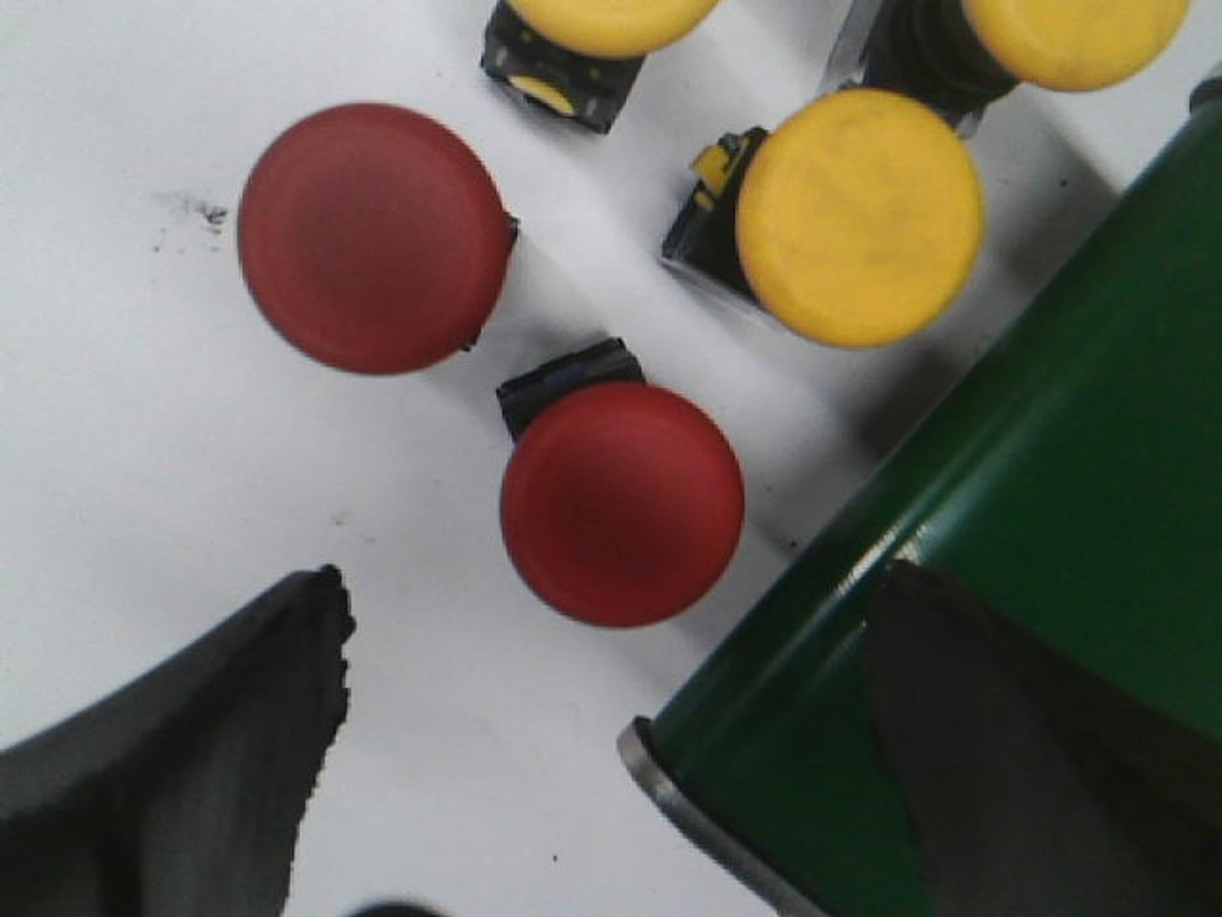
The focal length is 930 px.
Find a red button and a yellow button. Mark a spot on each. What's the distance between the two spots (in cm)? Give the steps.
Red button: at (371, 218), depth ≈ 13.4 cm
Yellow button: at (863, 199), depth ≈ 14.2 cm
Gap across the image ≈ 7.2 cm
Depth gap = 14.2 - 13.4 = 0.8 cm
Total distance = sqrt(gap across the image^2 + depth gap^2) = sqrt(7.2^2 + 0.8^2) = 7.2 cm
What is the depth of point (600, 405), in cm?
14.2
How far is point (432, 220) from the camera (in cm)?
13.5
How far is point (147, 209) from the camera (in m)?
0.201
